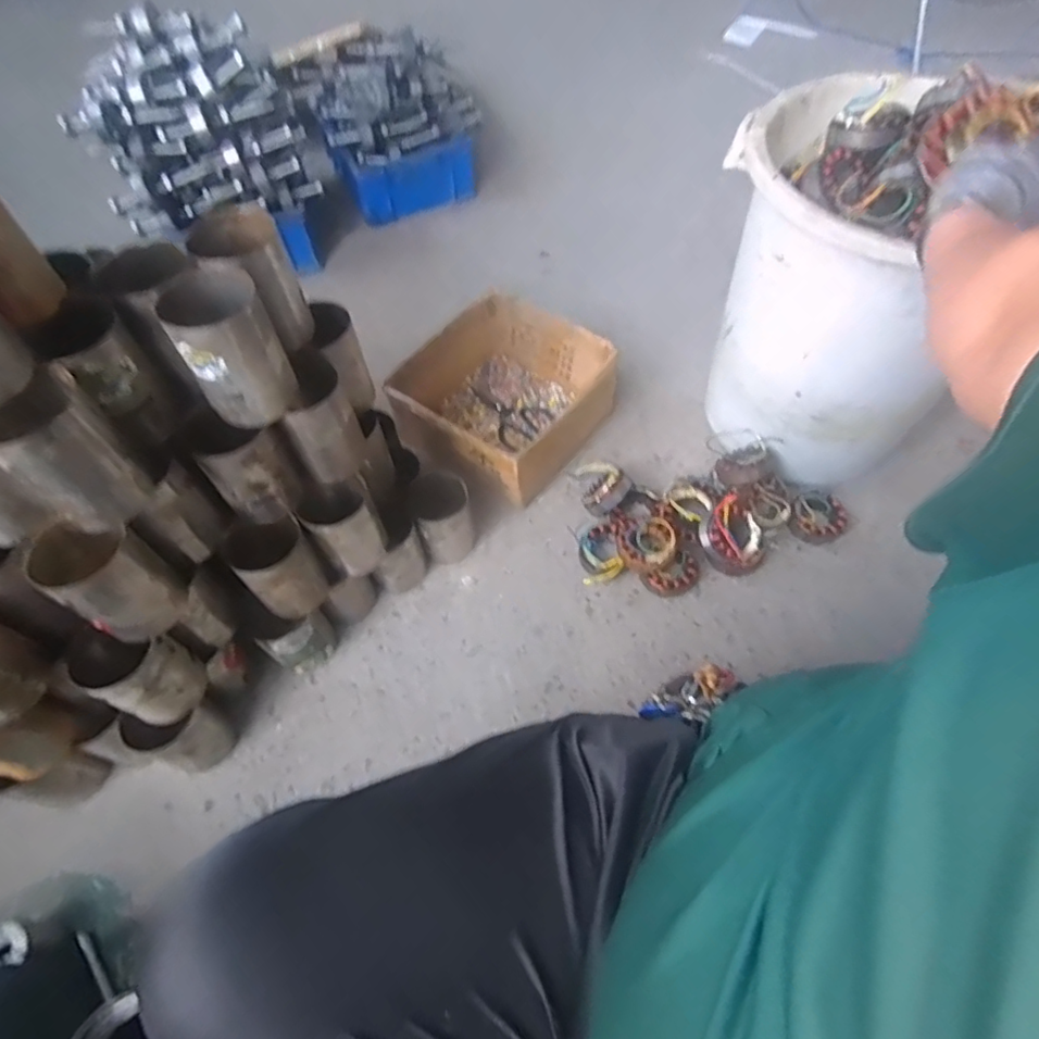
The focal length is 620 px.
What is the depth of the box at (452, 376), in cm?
110.2
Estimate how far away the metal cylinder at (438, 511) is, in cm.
95.7
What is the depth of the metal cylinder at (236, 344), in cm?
63.6
